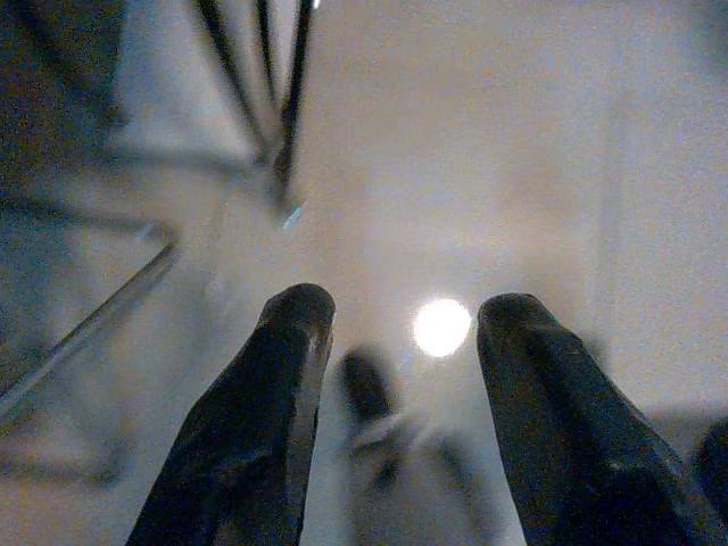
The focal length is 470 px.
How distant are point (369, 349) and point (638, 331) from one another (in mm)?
391

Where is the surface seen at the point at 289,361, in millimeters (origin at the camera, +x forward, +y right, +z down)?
(71, -12, 14)

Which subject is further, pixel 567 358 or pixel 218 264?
pixel 218 264

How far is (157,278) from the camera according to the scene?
633 mm

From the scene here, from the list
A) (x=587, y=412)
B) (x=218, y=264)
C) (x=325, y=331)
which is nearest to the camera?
(x=587, y=412)

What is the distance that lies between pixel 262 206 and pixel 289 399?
1.979ft

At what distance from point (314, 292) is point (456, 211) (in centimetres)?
59.3

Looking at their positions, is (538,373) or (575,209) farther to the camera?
(575,209)

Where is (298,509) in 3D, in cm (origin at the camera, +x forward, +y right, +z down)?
(7.0, -1.1, 3.6)

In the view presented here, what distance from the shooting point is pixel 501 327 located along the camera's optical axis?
0.289 feet

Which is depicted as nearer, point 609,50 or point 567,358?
point 567,358

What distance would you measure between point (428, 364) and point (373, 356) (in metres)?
0.076

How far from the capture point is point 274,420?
0.202ft

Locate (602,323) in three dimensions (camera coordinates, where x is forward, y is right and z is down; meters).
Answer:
(0.666, 0.338, 0.074)

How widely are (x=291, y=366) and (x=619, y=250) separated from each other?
2.338 feet

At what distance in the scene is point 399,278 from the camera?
2.141 ft

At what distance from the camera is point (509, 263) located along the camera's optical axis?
0.665 meters

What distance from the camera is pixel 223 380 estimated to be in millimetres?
69

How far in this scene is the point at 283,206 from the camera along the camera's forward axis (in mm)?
643

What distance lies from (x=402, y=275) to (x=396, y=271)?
0.010 meters

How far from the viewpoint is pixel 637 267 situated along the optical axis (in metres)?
0.672

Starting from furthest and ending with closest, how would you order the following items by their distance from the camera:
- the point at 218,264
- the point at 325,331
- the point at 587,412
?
the point at 218,264 > the point at 325,331 > the point at 587,412

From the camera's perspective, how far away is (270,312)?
0.085m
